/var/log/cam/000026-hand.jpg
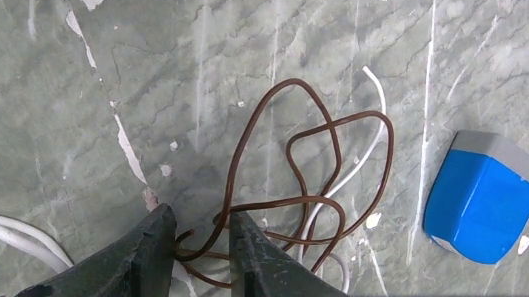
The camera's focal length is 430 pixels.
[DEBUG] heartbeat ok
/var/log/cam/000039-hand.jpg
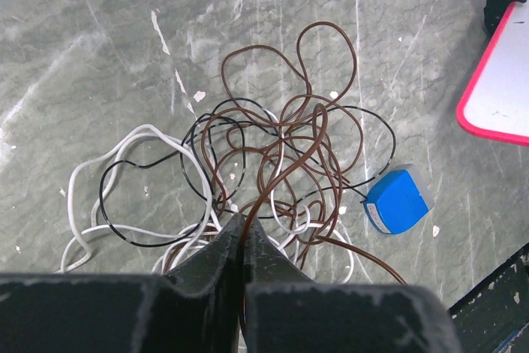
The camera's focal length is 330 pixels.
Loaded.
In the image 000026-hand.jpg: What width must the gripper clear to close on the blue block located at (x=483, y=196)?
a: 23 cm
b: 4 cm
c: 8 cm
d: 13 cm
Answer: b
